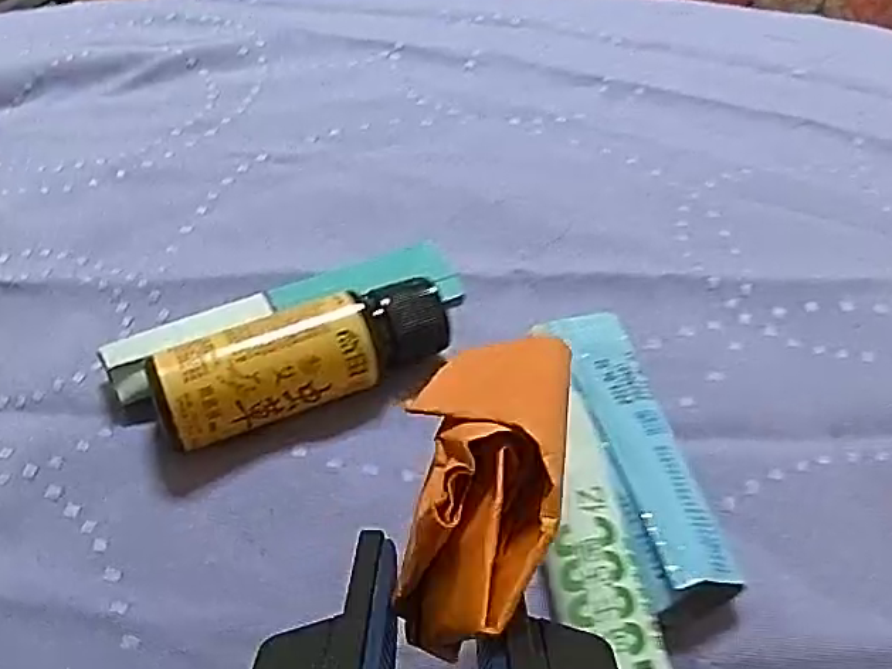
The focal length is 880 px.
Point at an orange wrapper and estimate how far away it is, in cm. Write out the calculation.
Pixel: (487, 516)
Endpoints: (419, 494), (561, 500)
Size in the image = √((561 - 419)² + (500 - 494)²) = 142 px
Real size ≈ 1.7 cm
Distance = focal length · real size / size in the image = 880 · 1.7 / 142 = 10.5 cm
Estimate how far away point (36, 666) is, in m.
0.157
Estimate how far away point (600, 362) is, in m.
0.207
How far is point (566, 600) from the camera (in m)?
0.154
